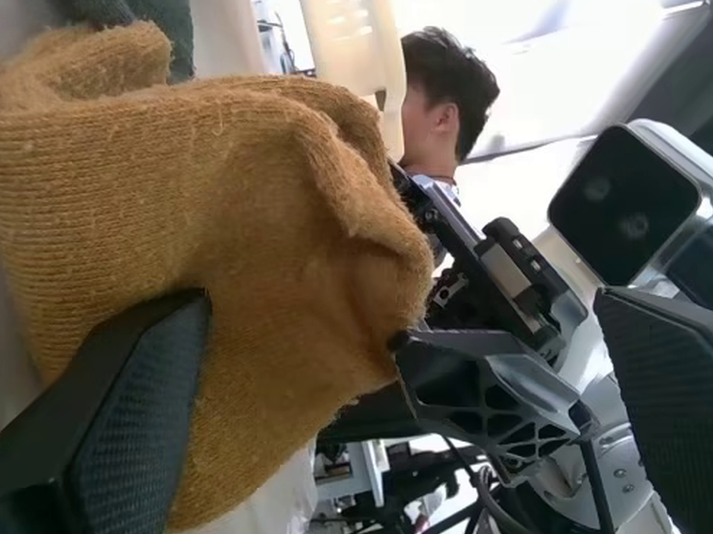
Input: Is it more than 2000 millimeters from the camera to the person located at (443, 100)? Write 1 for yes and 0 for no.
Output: 0
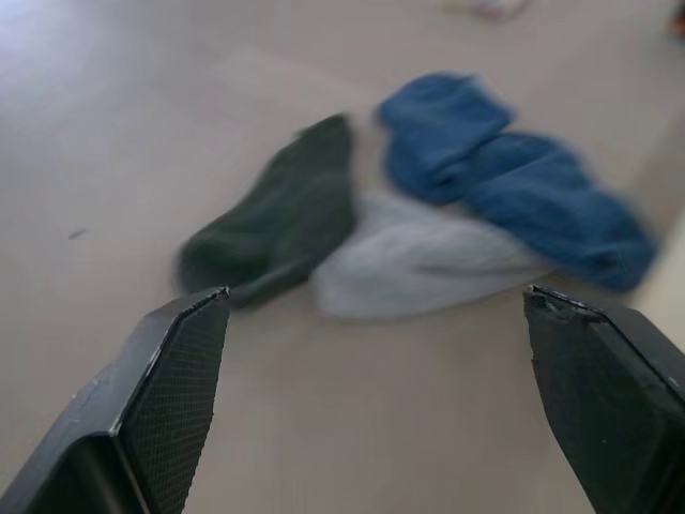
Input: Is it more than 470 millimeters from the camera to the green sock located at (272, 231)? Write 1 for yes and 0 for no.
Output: 0
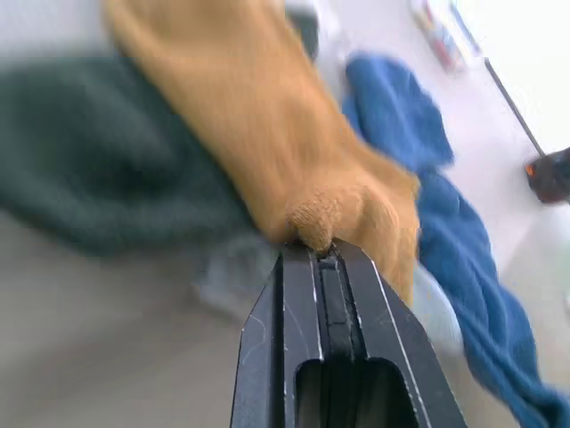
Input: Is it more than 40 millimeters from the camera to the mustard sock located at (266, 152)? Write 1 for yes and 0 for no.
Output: 1
